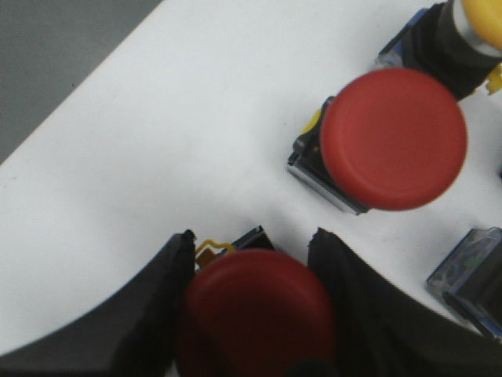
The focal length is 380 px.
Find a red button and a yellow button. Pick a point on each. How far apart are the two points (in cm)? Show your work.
Red button: at (394, 133), depth ≈ 10.1 cm
Yellow button: at (483, 13), depth ≈ 10.4 cm
Gap across the image ≈ 4.1 cm
Depth gap = 10.4 - 10.1 = 0.3 cm
Distance = √(gap across the image² + depth gap²) = √(4.1² + 0.3²) = 4.1 cm
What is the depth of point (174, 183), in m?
0.17
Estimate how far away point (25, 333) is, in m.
0.17
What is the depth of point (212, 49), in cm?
18.0
